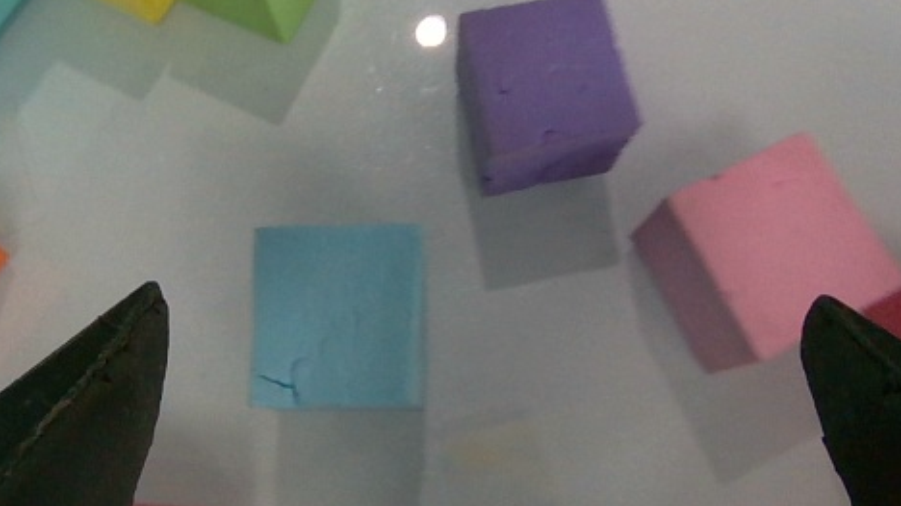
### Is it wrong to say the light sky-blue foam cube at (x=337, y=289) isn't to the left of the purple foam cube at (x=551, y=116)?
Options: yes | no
yes

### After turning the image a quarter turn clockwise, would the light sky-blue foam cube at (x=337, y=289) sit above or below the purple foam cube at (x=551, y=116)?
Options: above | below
above

